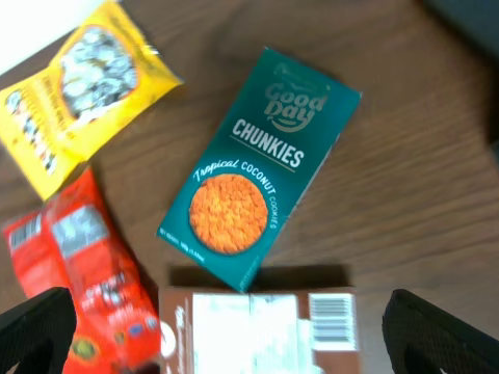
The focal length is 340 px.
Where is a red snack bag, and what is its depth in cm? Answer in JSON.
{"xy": [68, 248], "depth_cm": 27.6}
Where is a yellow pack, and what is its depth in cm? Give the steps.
Location: (64, 109)
Edge pixels: (12, 155), (145, 40)
Apparent size = √((145 - 12)² + (155 - 40)²) = 176 px
Physical size ≈ 16.6 cm
Depth = focal length × physical size / apparent size = 340 × 16.6 / 176 = 32.1 cm
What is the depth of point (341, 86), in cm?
23.0
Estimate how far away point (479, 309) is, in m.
0.23
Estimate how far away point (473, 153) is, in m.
0.24
